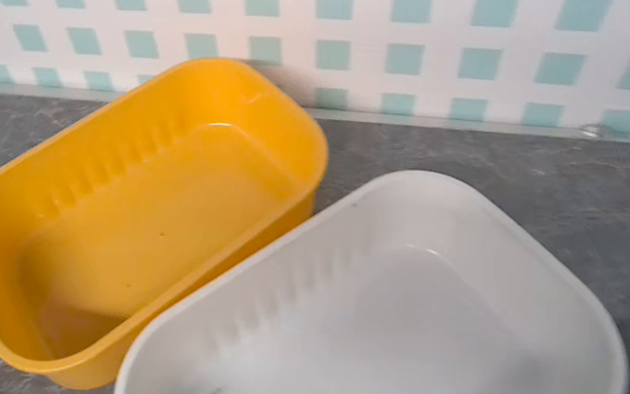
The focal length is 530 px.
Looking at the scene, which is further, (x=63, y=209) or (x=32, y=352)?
(x=63, y=209)

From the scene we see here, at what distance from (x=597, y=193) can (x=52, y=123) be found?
0.470 meters

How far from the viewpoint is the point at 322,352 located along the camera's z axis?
35.6cm

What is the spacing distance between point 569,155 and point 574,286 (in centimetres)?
17.1

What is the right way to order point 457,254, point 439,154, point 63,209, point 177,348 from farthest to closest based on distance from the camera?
1. point 439,154
2. point 63,209
3. point 457,254
4. point 177,348

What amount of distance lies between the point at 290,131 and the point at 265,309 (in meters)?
0.132

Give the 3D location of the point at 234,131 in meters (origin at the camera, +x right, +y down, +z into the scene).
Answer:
(-0.074, -0.055, 0.468)

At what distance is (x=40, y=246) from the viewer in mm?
399

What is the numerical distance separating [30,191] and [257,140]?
18.8 cm

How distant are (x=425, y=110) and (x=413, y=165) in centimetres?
8.4

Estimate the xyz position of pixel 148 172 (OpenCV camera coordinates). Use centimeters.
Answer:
(-14.6, -2.1, 44.5)

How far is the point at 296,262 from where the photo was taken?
345mm

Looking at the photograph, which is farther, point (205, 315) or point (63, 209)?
point (63, 209)

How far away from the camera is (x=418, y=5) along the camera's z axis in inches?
17.15

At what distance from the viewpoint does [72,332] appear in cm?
35.9

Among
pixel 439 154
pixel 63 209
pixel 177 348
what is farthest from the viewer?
pixel 439 154

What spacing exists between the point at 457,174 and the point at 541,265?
129 millimetres

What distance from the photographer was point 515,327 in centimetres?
36.4

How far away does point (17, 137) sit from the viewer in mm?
471

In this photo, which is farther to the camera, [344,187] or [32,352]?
[344,187]

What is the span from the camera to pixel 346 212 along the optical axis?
0.351 metres

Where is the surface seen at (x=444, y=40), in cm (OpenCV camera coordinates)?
(10.4, -12.4, 45.6)

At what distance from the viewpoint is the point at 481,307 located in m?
0.375
